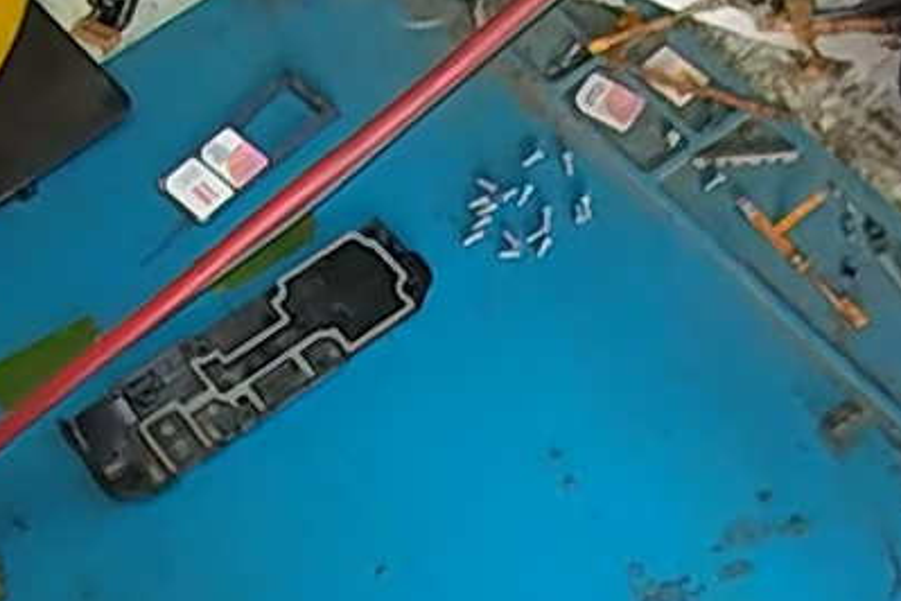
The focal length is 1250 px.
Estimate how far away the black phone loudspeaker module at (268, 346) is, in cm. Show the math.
Opposite edges: (88, 473), (412, 251)
Real size ≈ 7.2 cm
Size in the image = √((412 − 88)² + (473 − 251)²) = 393 px
Depth = focal length × real size ÷ size in the image = 1250 × 7.2 ÷ 393 = 22.9 cm
